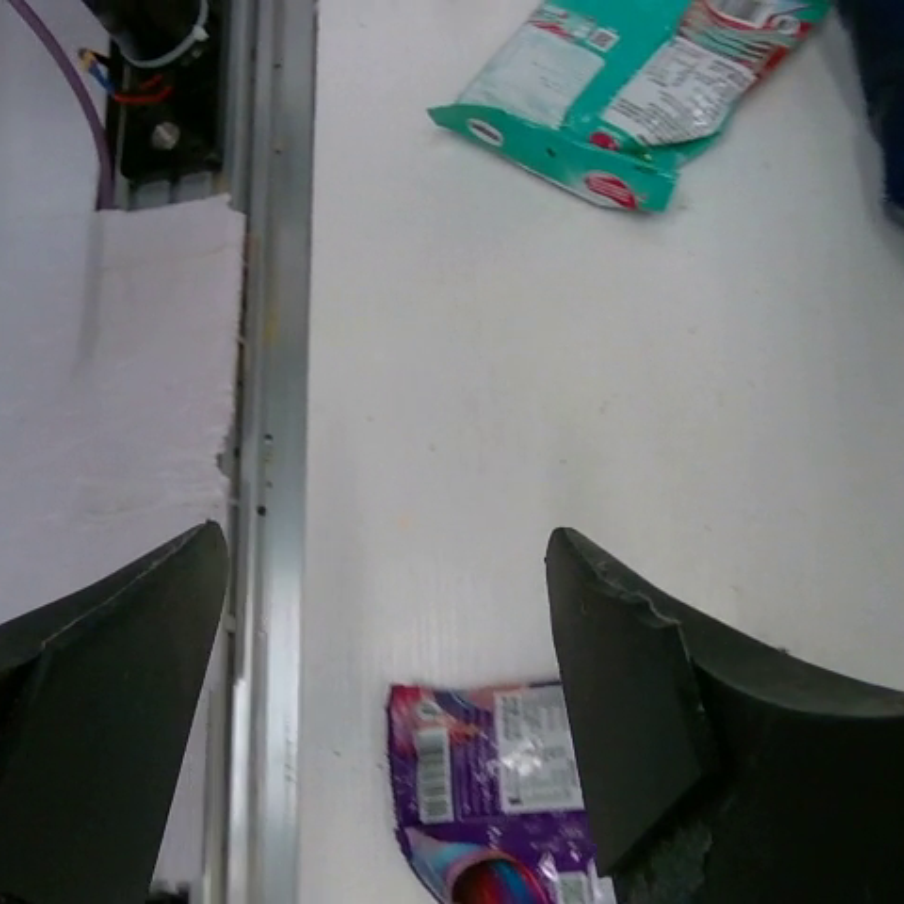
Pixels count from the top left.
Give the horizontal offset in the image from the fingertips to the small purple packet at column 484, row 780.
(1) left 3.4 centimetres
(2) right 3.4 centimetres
(2)
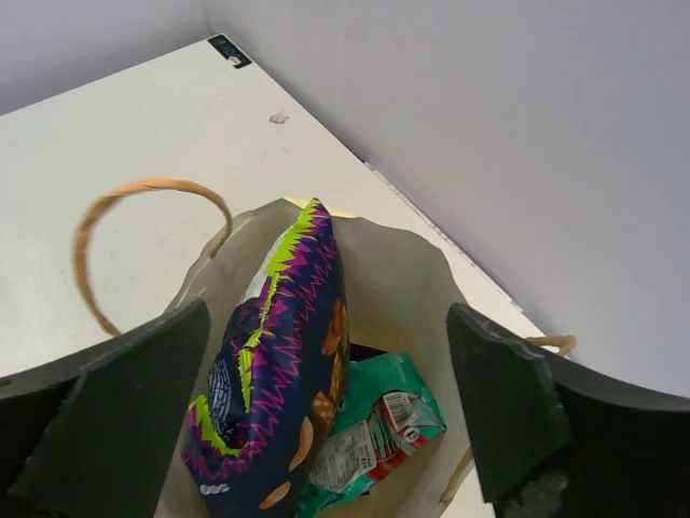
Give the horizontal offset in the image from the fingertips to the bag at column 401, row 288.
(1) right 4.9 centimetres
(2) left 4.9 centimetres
(1)
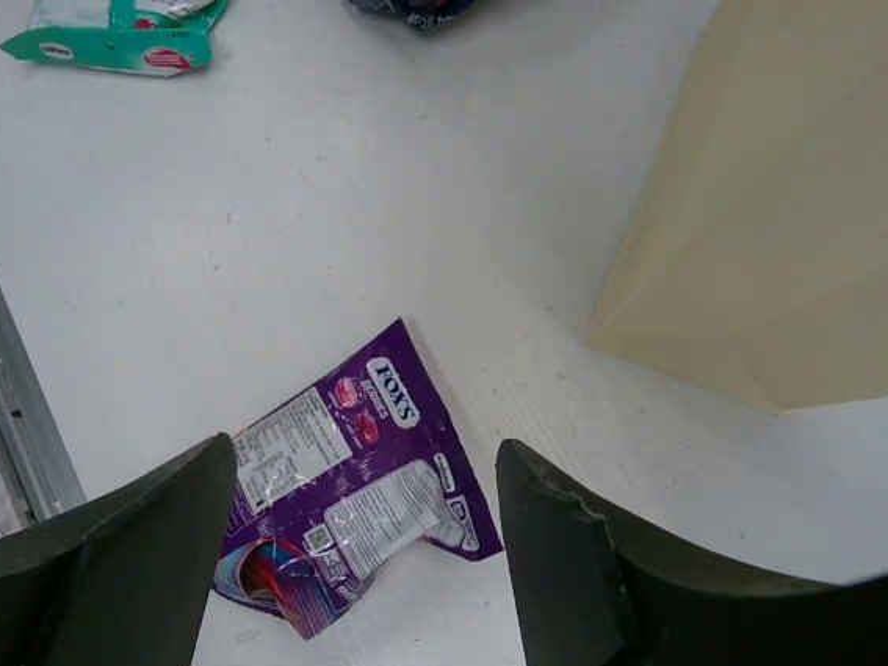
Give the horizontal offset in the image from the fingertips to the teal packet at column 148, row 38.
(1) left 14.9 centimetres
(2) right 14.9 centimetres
(1)
